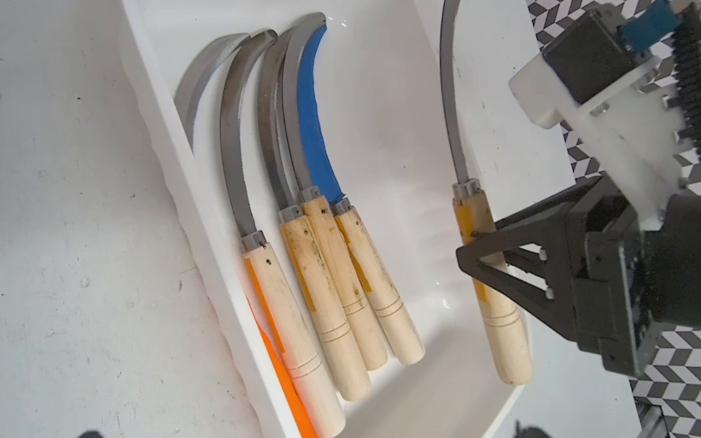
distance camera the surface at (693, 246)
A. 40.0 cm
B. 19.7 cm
B.
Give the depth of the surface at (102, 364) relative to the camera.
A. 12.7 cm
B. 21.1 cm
B.
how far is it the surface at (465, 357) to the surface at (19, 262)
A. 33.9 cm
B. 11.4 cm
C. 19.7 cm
A.
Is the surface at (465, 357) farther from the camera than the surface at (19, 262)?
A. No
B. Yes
B.
